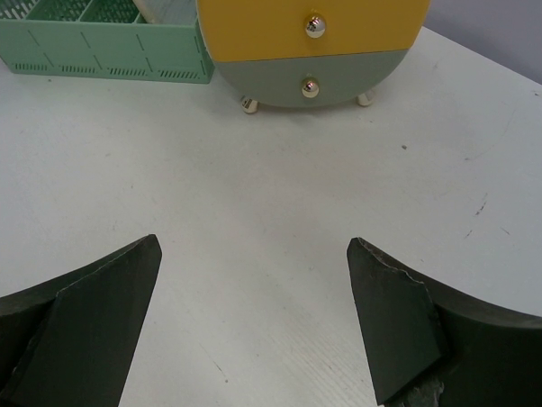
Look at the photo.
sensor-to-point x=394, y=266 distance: 11.2 cm
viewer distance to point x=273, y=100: 44.0 cm
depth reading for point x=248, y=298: 34.7 cm
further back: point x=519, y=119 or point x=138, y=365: point x=519, y=119
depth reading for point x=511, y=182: 40.1 cm
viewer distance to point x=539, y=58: 46.9 cm
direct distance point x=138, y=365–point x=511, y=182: 43.9 cm
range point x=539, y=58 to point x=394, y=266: 52.3 cm
